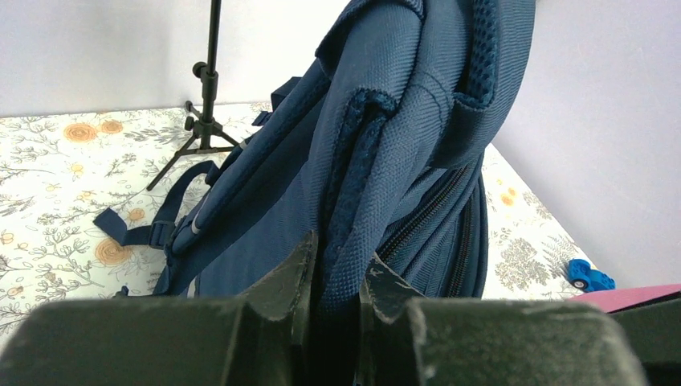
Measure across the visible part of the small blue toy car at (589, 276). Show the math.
Real size ≈ 5.7 cm
Edges: (580, 290), (595, 268)
Apparent size = √((595 - 580)² + (290 - 268)²) = 27 px
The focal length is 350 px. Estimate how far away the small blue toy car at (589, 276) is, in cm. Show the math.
Distance from the camera = focal length × real size / apparent size = 350 × 5.7 / 27 = 73.9 cm
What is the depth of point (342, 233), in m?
0.10
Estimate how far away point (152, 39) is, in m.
0.48
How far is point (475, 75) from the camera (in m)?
0.11
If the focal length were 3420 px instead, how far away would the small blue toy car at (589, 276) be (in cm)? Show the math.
Distance from the camera = focal length × real size / apparent size = 3420 × 5.7 / 27 = 722.0 cm
